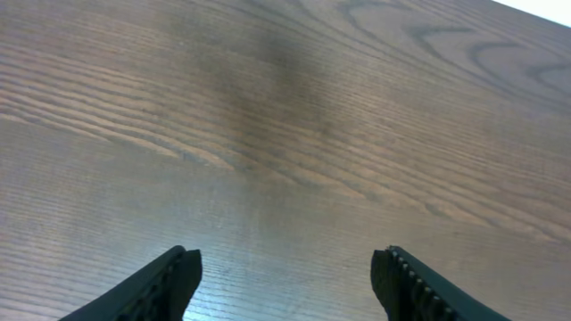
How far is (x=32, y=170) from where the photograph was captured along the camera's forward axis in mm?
291

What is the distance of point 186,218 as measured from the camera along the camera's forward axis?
12.21 inches

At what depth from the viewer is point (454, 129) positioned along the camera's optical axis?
394 mm

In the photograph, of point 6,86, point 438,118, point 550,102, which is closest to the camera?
point 6,86

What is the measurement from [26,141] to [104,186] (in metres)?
0.09

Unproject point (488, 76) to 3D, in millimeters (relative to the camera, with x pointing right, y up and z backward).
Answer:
(295, 125, -422)

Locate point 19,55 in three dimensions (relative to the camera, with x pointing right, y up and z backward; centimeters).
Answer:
(-28.8, 11.3, -30.8)

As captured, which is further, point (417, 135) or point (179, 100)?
point (417, 135)

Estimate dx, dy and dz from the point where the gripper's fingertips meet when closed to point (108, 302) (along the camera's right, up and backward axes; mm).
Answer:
(-36, 4, 36)

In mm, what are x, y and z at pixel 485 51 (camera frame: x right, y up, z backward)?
(297, 164, -429)

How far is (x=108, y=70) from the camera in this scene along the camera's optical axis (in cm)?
32.3

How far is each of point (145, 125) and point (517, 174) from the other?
0.49m

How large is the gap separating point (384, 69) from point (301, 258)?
26.9 cm

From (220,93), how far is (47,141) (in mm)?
186

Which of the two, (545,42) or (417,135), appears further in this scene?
(545,42)

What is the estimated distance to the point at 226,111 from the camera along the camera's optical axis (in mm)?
339

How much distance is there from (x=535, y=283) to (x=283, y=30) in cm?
46.5

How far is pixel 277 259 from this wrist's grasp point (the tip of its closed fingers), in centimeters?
23.8

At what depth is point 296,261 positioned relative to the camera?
0.32m

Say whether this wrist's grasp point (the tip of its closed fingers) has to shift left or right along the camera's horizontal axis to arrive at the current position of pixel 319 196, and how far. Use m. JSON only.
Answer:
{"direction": "right", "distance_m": 0.039}

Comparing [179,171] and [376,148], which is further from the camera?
[376,148]

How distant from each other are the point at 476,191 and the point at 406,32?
0.785 feet

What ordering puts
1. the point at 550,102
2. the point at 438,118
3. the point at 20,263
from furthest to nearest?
the point at 550,102 → the point at 438,118 → the point at 20,263

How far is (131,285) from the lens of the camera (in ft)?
0.22

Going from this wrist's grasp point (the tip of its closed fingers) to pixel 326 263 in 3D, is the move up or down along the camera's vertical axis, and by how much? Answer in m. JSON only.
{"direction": "down", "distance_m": 0.083}

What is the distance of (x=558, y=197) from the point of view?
0.41 meters

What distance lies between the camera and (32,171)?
0.29 meters
